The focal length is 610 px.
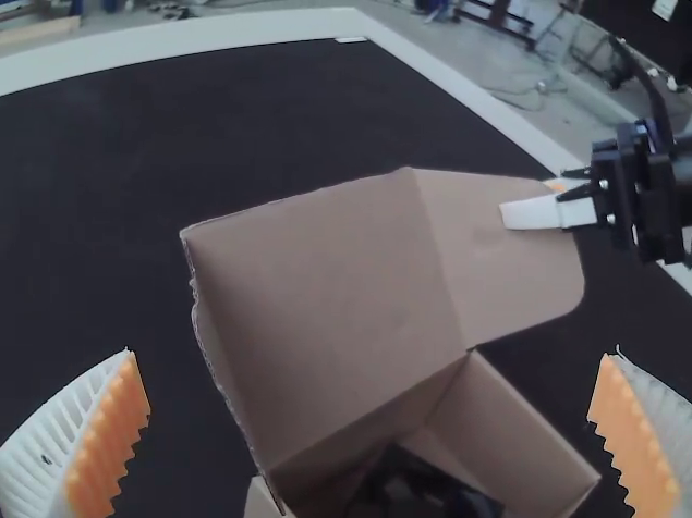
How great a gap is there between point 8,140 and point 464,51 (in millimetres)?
3546

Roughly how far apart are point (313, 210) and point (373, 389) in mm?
108

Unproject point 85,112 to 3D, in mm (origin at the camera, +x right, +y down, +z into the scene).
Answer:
(-331, -186, 669)

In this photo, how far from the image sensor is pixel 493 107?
968 millimetres

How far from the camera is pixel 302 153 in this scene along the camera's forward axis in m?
0.70

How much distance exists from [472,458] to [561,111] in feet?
10.93

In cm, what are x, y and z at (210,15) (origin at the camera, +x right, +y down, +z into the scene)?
(-82.7, -146.4, 325.3)

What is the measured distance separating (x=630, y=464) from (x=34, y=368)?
41.8 cm

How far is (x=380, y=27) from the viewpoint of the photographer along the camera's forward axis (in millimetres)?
1148

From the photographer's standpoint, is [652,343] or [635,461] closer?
[635,461]

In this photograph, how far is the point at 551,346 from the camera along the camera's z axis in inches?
21.68

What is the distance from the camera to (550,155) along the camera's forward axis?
88.8cm

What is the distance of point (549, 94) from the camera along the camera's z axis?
139.08 inches

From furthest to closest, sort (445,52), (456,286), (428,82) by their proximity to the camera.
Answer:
(445,52) → (428,82) → (456,286)

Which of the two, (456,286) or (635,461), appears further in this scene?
(456,286)

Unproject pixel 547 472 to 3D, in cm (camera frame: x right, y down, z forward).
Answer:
(13.3, 14.3, 36.0)

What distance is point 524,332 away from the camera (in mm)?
556

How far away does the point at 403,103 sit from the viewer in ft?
2.88

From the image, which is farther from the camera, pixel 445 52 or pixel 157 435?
pixel 445 52

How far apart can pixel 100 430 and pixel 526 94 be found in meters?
3.63

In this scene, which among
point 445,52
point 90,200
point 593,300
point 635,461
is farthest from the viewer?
point 445,52

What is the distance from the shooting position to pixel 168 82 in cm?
76.9

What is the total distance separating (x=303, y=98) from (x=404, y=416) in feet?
1.78
